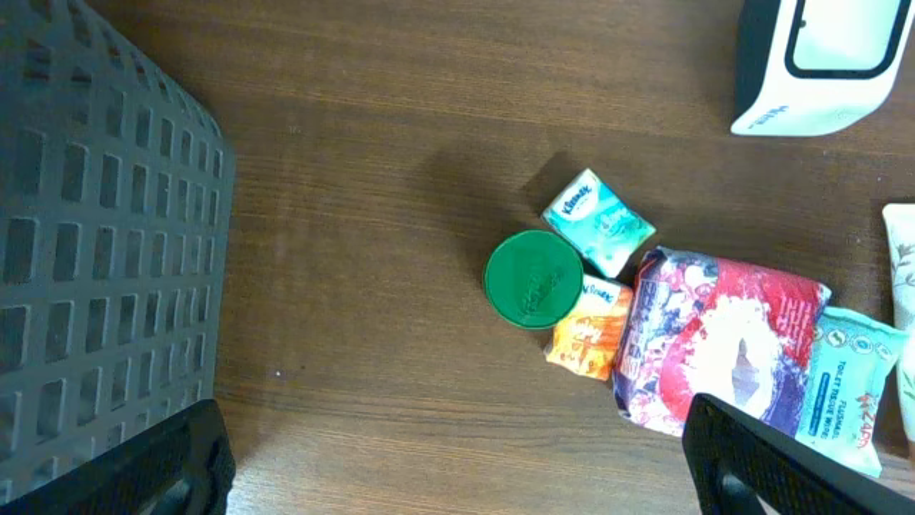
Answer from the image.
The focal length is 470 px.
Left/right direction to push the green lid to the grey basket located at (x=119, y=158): left.
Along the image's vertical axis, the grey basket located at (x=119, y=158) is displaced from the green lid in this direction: up.
